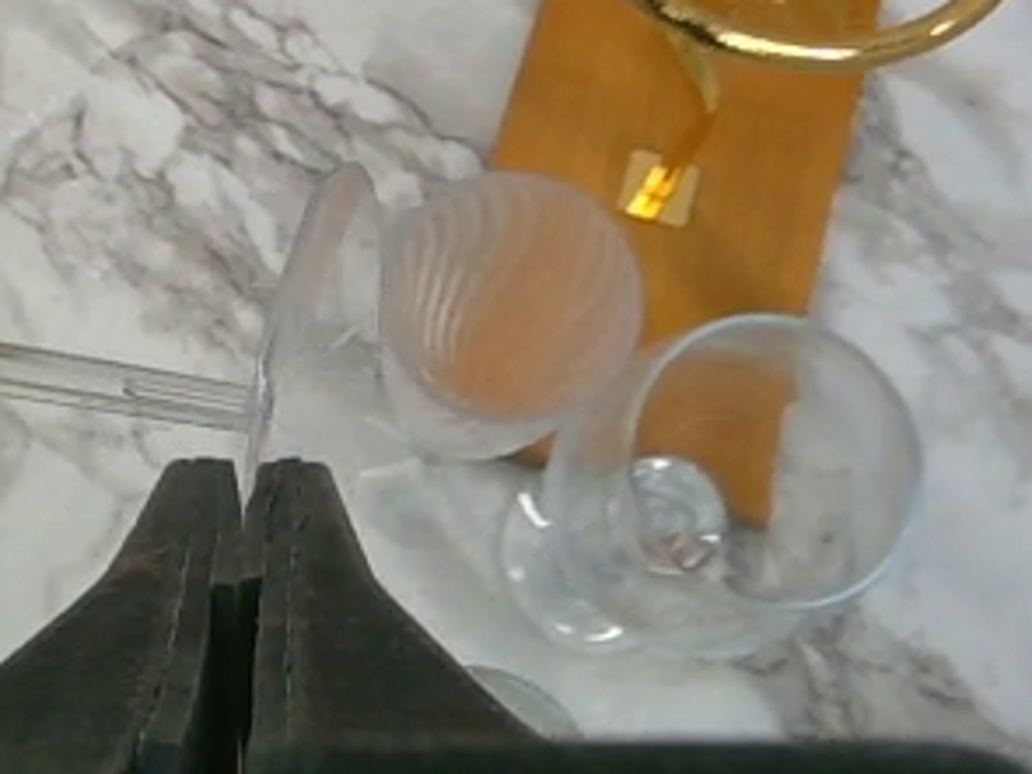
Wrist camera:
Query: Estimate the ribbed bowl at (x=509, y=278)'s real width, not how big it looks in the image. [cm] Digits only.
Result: 5.4
